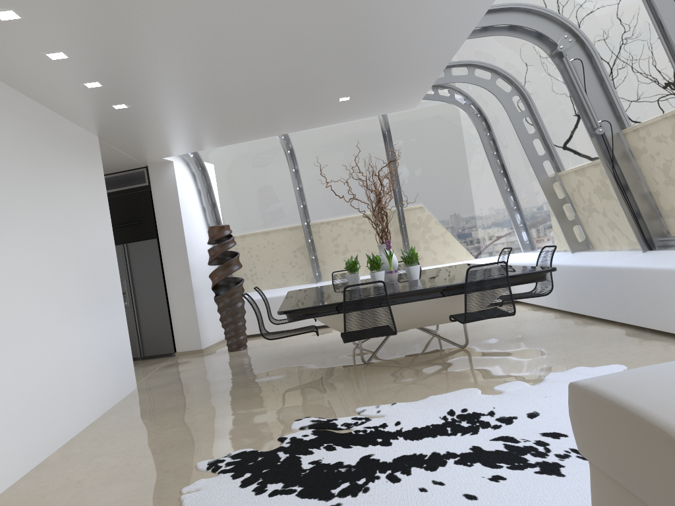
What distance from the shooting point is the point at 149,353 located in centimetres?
890

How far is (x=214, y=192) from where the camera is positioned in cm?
971

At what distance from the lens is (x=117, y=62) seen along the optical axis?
4.54 m

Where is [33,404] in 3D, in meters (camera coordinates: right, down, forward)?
(-2.23, 1.12, 4.29)

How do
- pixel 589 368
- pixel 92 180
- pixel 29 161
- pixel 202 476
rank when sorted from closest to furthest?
pixel 202 476
pixel 589 368
pixel 29 161
pixel 92 180

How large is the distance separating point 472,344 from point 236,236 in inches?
194

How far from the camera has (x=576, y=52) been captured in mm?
5610

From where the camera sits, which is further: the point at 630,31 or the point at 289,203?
the point at 289,203

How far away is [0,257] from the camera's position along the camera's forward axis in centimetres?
415

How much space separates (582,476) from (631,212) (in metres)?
3.79

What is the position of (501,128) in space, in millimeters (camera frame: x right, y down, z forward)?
(2355, -1779, 8370)

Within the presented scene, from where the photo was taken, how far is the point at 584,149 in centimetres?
652

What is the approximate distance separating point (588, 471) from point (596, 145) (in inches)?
153

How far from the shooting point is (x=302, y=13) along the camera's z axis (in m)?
4.15

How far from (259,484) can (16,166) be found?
3191 millimetres

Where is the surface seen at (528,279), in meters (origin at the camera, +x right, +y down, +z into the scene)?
(1.69, 0.23, 5.16)

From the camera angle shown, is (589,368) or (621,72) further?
(621,72)

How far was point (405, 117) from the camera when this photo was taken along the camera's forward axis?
8788 millimetres

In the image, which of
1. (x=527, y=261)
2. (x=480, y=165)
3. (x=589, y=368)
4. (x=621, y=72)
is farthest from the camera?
(x=480, y=165)

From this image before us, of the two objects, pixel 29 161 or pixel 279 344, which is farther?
pixel 279 344

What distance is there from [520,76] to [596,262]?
2415mm

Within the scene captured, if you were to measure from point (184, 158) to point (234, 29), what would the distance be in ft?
16.9

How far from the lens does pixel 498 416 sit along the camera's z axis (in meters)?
3.67
